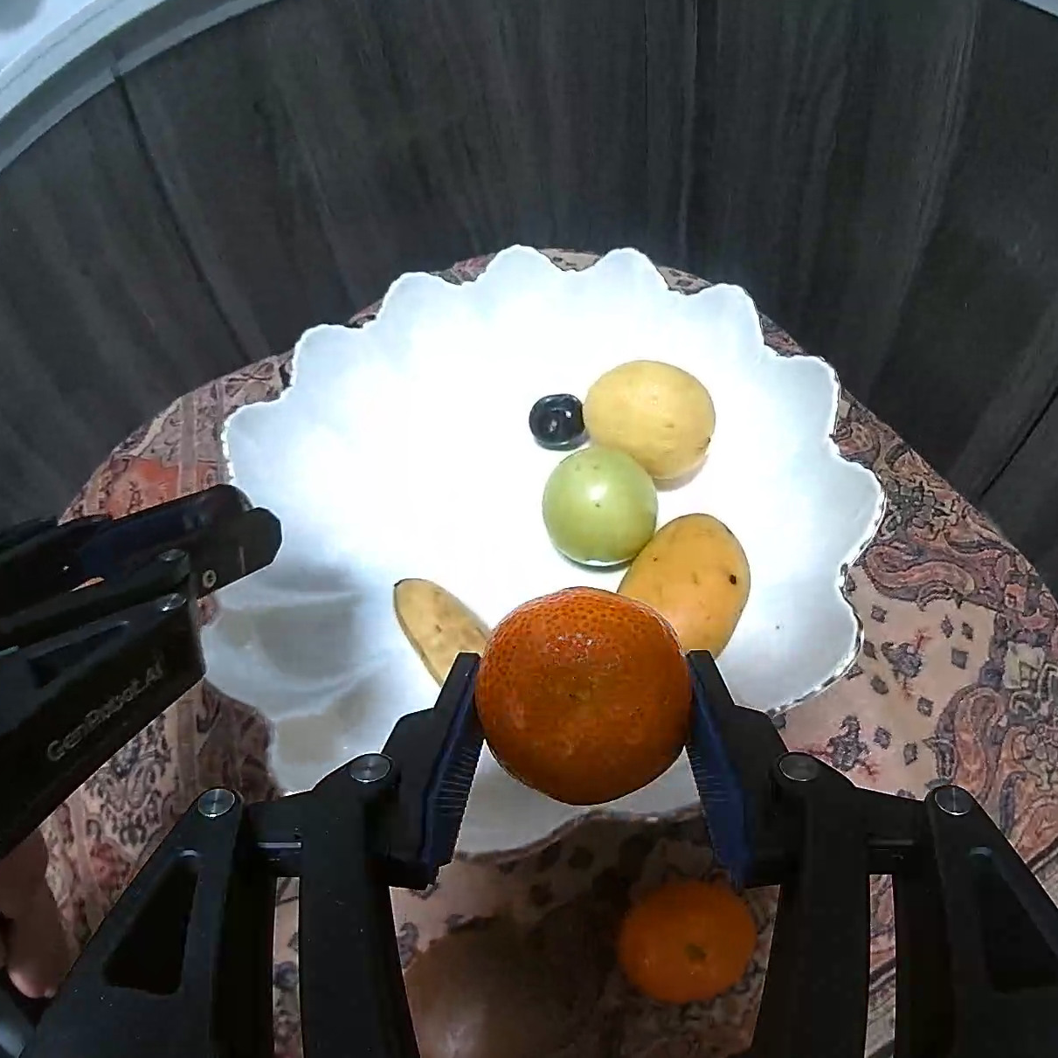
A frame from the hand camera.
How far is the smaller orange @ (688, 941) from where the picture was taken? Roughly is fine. 129 millimetres
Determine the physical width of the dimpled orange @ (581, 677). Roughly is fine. 40 millimetres
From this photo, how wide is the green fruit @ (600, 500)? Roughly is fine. 46 millimetres
